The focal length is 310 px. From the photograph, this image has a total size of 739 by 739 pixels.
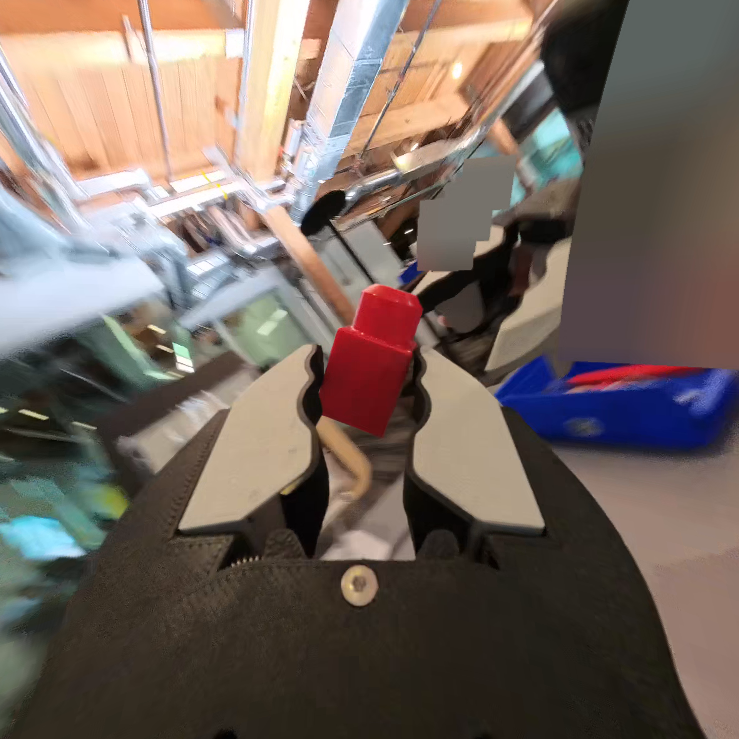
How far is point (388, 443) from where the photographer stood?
321.3 centimetres

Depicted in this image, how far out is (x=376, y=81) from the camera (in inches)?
146.28

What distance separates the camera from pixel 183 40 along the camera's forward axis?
187.0 cm

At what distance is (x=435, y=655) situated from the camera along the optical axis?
43 mm

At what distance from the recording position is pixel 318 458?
76 millimetres

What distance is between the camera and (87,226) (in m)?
2.135

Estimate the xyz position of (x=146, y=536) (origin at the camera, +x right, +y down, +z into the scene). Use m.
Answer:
(-0.043, 0.032, 0.059)

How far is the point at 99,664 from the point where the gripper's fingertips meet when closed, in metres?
0.118

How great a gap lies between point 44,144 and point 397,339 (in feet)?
9.148

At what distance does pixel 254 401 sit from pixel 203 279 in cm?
397.1

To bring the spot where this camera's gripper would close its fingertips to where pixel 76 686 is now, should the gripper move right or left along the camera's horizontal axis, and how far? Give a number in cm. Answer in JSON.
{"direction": "left", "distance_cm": 3.8}

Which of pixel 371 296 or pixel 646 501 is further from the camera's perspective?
pixel 646 501

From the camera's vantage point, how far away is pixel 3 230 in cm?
182.9

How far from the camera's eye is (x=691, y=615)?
25.7 centimetres

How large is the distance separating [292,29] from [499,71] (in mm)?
4478

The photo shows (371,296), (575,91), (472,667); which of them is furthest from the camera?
(575,91)

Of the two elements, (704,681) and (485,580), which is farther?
(704,681)

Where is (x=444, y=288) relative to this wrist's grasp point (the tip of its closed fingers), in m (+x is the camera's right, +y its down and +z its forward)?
(0.050, -0.044, 0.057)

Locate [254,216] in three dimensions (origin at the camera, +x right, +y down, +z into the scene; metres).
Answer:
(-1.296, -1.726, 3.498)

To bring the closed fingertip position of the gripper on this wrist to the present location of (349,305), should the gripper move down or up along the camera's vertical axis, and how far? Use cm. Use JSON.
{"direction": "up", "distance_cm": 68.2}

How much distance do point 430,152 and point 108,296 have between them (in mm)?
4915

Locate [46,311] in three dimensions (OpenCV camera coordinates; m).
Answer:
(-2.314, -0.418, 2.220)

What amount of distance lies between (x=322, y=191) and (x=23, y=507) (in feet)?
21.269

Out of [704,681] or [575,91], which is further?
[704,681]

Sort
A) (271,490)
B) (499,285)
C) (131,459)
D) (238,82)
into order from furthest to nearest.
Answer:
1. (238,82)
2. (131,459)
3. (499,285)
4. (271,490)

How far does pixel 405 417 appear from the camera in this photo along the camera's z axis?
361.2cm

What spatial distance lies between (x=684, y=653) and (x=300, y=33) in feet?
10.103
